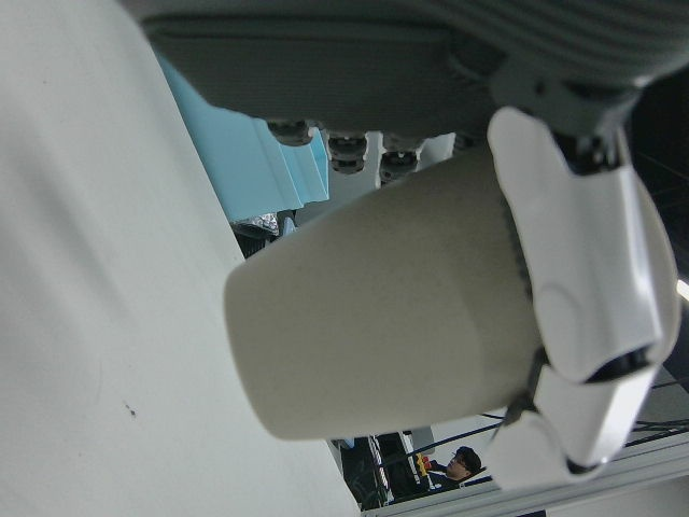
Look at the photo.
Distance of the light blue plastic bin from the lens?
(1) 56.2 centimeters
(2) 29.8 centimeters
1
